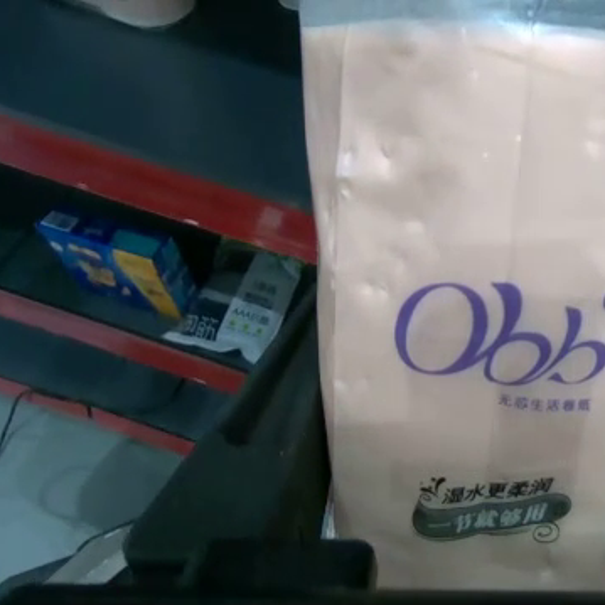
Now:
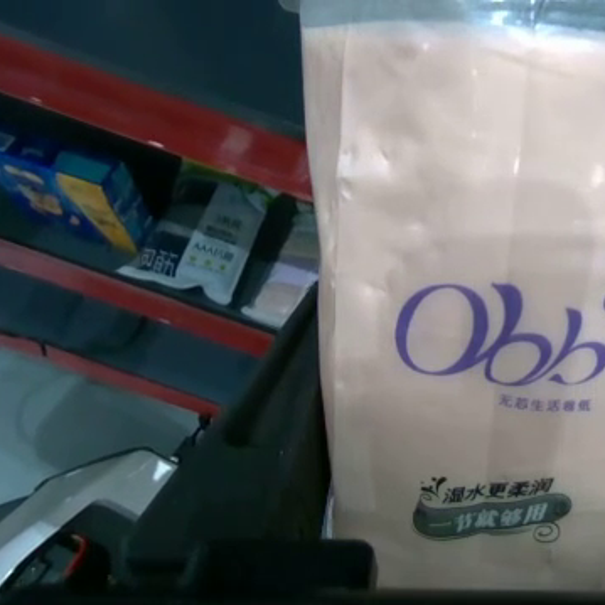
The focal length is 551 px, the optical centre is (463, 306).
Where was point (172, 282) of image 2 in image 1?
[213, 346]
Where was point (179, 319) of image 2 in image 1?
[217, 380]
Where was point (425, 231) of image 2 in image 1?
moved
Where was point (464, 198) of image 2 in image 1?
moved
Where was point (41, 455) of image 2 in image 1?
[82, 516]
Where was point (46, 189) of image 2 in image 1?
[102, 264]
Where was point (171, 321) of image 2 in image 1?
[208, 382]
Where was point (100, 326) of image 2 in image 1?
[142, 387]
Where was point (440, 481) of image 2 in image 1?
moved
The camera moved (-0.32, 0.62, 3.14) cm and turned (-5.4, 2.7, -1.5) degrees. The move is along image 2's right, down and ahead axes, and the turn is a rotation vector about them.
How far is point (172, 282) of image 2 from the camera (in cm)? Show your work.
Same point in image 1: (213, 346)
Lens distortion: small
Without the rotation = (213, 346) rotated by (5.4, -2.7, 1.5) degrees = (181, 287)
Parallax in x = 181 − 172 = 9 px, too small to triangulate
Depth ≈ 72.3 cm
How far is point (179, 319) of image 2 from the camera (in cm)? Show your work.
Same point in image 1: (217, 380)
Lens distortion: small
Without the rotation = (217, 380) rotated by (5.4, -2.7, 1.5) degrees = (186, 322)
Parallax in x = 186 − 179 = 7 px, too small to triangulate
Depth ≈ 75.8 cm
